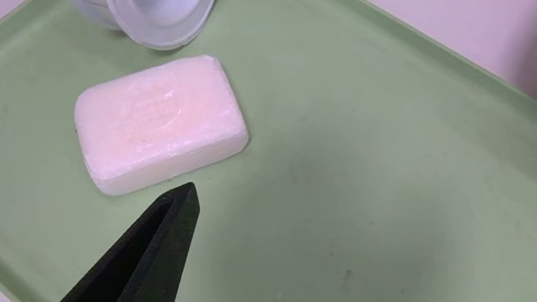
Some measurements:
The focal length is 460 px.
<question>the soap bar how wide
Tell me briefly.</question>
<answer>Somewhere near 8.5 cm.</answer>
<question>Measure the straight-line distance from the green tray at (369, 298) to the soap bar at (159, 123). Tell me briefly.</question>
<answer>The distance is about 14.5 cm.</answer>
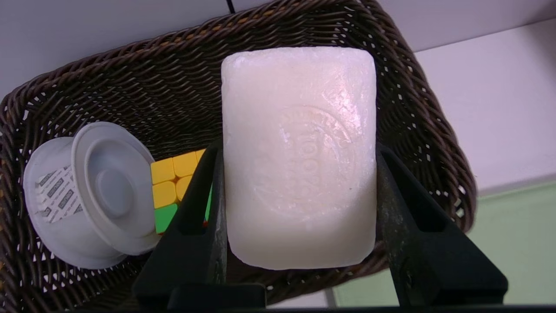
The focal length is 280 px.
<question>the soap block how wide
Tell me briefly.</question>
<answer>Somewhere near 6.1 cm.</answer>
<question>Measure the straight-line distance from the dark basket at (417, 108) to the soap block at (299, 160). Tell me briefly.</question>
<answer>The distance is about 11.3 cm.</answer>
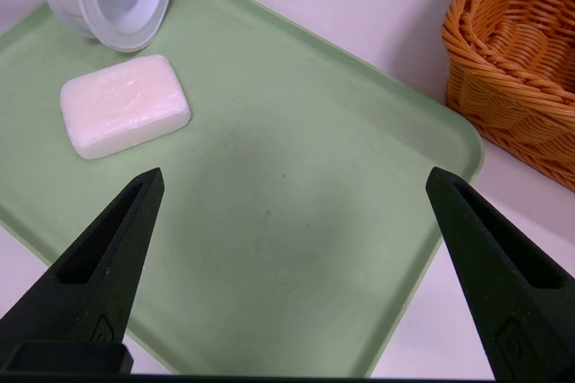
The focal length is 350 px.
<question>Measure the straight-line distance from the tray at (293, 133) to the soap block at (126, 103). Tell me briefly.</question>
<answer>The distance is about 12.6 cm.</answer>
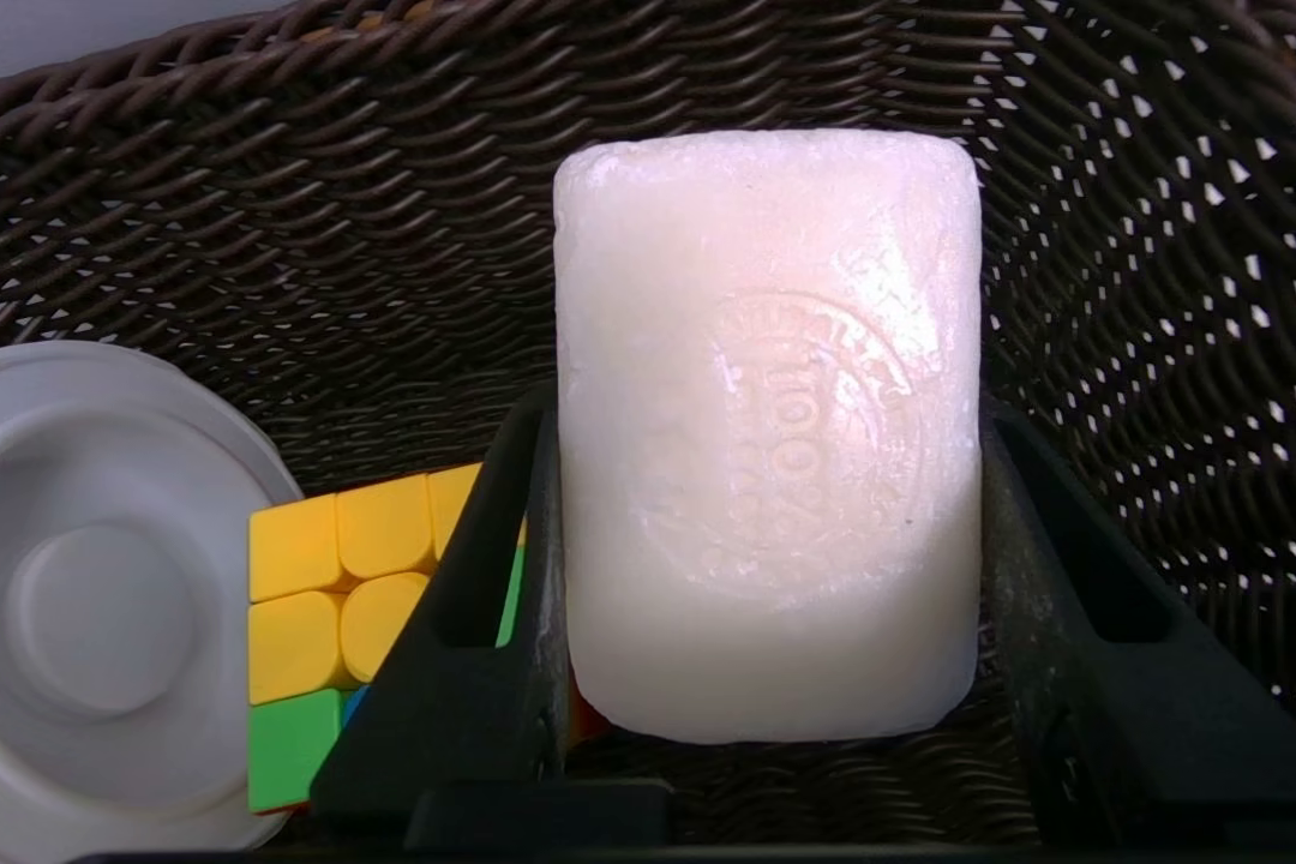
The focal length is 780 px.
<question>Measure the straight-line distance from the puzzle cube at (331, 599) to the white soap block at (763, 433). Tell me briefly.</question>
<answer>The distance is about 9.1 cm.</answer>
